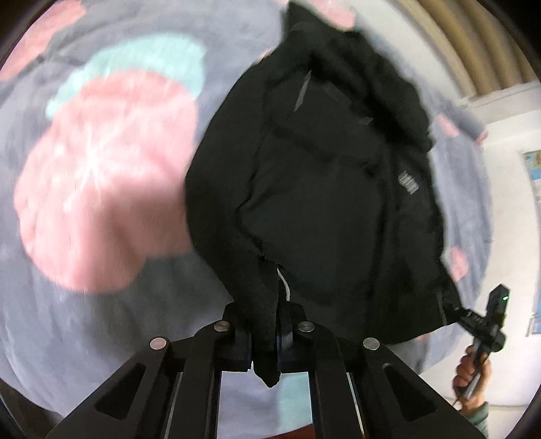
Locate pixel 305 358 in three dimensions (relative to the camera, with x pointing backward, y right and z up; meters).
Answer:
(-0.067, 0.015, -0.048)

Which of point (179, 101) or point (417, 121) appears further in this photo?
point (417, 121)

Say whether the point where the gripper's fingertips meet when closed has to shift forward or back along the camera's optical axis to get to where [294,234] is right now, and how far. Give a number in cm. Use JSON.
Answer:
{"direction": "forward", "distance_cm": 6.9}

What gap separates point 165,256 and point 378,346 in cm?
14.7

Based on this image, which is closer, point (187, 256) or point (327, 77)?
point (187, 256)

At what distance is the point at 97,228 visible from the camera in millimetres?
118

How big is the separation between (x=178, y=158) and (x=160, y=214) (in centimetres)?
4.9

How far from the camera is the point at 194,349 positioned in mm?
64

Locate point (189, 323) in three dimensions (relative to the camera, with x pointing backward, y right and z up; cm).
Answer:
(-14.7, -6.1, -7.5)

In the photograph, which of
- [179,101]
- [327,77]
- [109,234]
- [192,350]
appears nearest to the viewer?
[192,350]

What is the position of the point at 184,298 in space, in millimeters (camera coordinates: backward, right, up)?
(-148, -63, -53)

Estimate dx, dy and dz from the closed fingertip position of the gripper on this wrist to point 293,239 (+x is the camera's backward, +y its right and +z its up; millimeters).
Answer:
(-68, 27, 26)

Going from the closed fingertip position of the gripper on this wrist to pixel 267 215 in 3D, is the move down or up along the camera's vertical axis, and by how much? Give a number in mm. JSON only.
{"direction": "up", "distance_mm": 48}

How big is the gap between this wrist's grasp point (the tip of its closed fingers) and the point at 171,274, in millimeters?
73

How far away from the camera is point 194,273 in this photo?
0.502 feet

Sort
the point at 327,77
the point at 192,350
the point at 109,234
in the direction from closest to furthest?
the point at 192,350 → the point at 109,234 → the point at 327,77

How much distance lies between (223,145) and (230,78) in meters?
0.11

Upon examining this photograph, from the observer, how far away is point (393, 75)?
0.23 metres

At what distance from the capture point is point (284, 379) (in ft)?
0.54

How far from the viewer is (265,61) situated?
190 millimetres

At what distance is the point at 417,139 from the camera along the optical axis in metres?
0.28

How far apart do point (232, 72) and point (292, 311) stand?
0.828 ft

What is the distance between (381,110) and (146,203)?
0.36 metres

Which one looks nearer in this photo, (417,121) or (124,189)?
(124,189)

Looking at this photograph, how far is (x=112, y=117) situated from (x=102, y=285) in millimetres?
144

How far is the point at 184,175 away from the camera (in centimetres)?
15.6

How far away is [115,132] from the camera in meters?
0.13
